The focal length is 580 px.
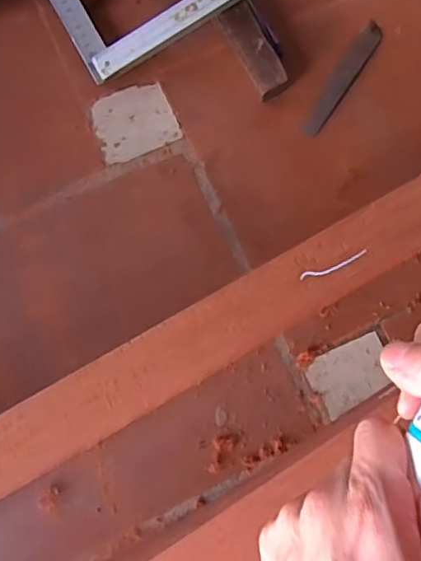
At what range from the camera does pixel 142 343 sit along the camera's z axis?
413mm

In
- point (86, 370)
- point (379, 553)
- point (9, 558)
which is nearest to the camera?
point (379, 553)

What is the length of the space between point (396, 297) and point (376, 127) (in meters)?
0.165

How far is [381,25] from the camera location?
55.4 cm

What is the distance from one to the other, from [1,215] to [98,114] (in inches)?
5.13

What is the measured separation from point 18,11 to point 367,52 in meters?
0.351

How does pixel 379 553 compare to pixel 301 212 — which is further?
pixel 301 212

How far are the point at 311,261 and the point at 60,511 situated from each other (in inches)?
11.27

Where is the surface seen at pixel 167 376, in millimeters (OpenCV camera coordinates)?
(-29, 66, 410)

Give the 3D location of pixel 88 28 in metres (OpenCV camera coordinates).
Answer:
(-0.118, -0.244, 0.543)

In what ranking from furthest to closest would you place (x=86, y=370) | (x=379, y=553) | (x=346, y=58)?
(x=346, y=58), (x=86, y=370), (x=379, y=553)

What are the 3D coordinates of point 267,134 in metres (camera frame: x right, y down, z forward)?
(0.055, -0.140, 0.540)

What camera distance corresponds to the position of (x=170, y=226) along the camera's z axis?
1.734ft

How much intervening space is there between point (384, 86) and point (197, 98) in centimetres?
18.4

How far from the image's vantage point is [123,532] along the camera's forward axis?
490 millimetres

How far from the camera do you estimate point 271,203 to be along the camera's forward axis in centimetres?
53.1

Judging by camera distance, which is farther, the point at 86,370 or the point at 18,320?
the point at 18,320

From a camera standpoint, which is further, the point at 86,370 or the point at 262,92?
the point at 262,92

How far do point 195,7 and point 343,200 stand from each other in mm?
229

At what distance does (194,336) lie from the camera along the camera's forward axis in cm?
41.1

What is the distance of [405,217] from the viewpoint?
422 millimetres

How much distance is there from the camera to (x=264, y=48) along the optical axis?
522 mm

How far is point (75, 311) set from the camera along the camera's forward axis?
50.8 cm
